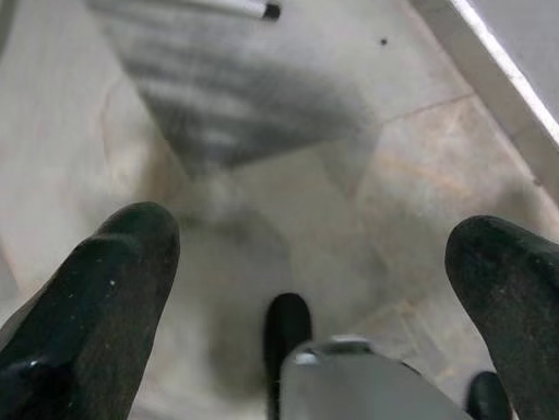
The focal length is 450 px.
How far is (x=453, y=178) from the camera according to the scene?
0.718 metres

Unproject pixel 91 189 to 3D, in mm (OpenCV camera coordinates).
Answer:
(-291, -32, 690)

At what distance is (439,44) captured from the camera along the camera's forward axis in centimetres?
76.2

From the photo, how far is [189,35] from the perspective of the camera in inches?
29.35

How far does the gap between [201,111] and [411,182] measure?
35.7 centimetres

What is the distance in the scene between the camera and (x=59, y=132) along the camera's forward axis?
0.704 meters

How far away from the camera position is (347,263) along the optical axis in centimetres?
68.8

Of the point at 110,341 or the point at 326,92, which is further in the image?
the point at 326,92

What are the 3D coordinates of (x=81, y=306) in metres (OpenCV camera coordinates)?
(-0.027, 0.013, 0.062)

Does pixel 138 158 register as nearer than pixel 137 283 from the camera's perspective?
No

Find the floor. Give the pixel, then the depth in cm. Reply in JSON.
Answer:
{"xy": [256, 150], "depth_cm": 71.0}

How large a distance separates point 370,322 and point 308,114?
0.341m

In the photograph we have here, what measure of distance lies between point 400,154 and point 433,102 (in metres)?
0.113

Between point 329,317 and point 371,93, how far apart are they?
371 mm

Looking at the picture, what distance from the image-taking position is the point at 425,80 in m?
0.748

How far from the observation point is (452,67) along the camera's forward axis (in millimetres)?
754

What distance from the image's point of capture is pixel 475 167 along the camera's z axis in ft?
2.370

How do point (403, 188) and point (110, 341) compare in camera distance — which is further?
point (403, 188)
